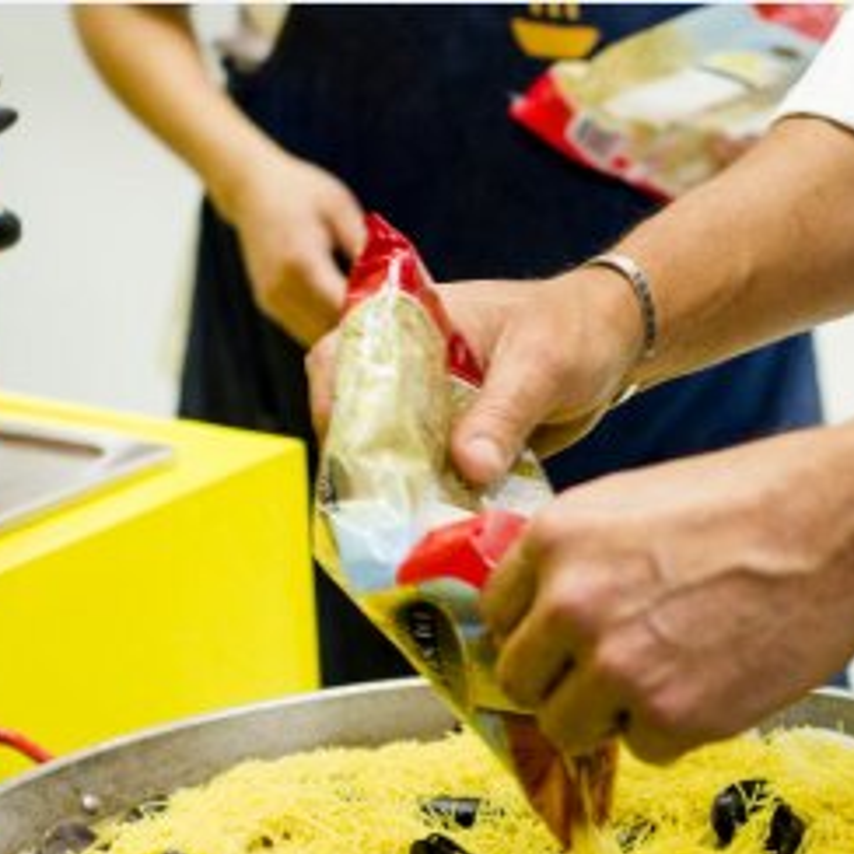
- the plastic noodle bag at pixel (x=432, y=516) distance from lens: 119.9 cm
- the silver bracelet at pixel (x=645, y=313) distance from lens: 143.3 cm
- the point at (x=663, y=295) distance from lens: 144.3 cm
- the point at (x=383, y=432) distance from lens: 122.9 cm
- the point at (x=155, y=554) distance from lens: 175.7 cm
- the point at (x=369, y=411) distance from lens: 123.4 cm
